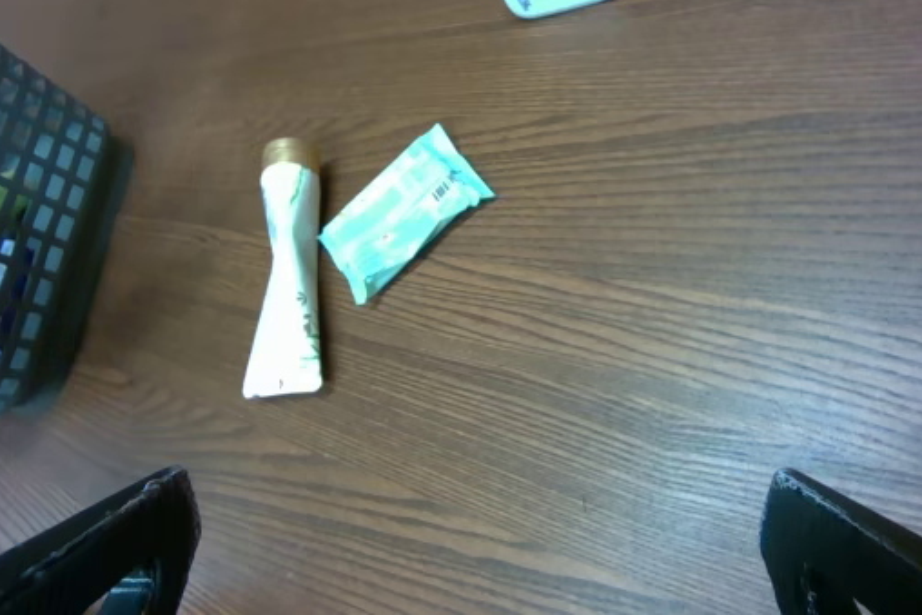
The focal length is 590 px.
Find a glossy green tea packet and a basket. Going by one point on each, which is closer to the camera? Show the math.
Glossy green tea packet: at (431, 185), depth ≈ 44.0 cm
Basket: at (15, 164), depth ≈ 58.1 cm
Depths: 44.0 < 58.1
Closer: glossy green tea packet
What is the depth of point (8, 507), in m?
0.592
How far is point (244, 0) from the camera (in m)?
0.720
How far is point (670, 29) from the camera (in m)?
0.411
